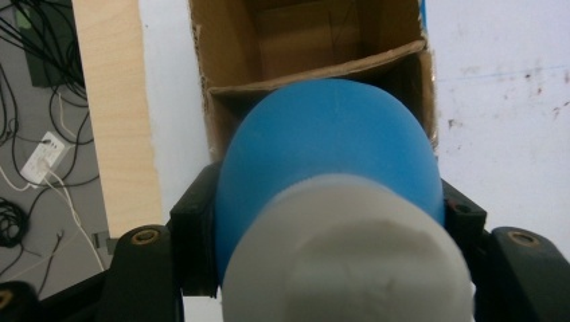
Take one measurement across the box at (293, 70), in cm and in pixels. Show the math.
Real size ≈ 9.8 cm
Edges: (202, 80), (429, 56)
Size in the image = √((429 - 202)² + (80 - 56)²) = 228 px
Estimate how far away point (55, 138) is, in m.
1.059
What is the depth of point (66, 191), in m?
1.084
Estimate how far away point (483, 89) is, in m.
0.267
